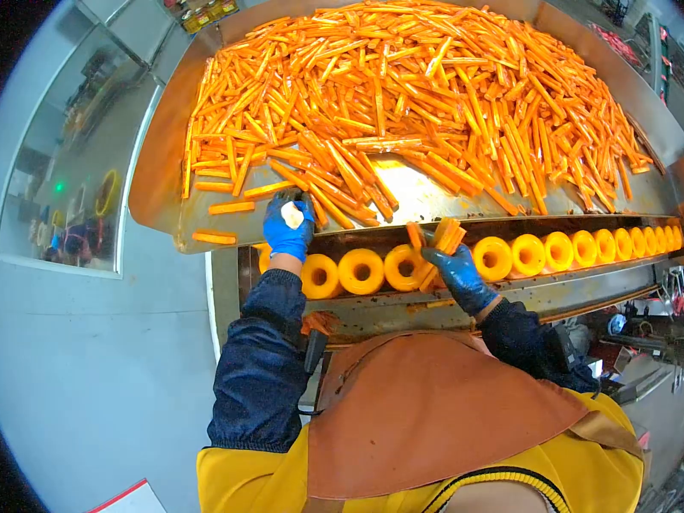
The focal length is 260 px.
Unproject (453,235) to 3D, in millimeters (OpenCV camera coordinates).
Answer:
(171, -33, 381)

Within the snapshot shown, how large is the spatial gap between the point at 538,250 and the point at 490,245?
0.118 metres

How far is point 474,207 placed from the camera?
44.5 cm

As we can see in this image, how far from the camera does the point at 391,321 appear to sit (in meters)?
0.659

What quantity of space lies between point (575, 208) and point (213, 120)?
0.898 metres

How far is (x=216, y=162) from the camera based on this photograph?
566 millimetres

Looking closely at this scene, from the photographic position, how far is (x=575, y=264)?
42.4cm

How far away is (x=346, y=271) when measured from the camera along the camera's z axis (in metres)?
0.500

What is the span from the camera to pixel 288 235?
44.0 centimetres

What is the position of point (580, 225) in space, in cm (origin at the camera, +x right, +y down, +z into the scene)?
(79.2, -11.3, 60.8)

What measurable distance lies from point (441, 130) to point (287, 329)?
17.76 inches

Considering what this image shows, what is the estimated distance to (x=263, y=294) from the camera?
35.3 centimetres

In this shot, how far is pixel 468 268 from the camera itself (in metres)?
0.380

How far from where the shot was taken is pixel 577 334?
980 millimetres

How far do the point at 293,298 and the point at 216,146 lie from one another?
0.465m

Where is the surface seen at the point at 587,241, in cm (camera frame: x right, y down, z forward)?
(55.8, -4.0, 40.5)
